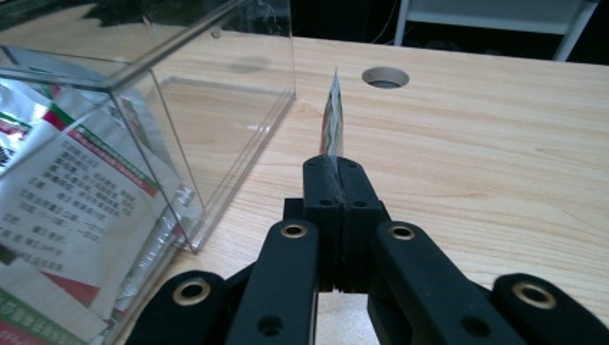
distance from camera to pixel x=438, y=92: 0.307 m
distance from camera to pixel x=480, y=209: 0.202 m
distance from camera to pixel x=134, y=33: 0.291 m
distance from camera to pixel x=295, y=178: 0.228 m
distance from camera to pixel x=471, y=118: 0.275 m
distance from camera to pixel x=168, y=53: 0.132 m
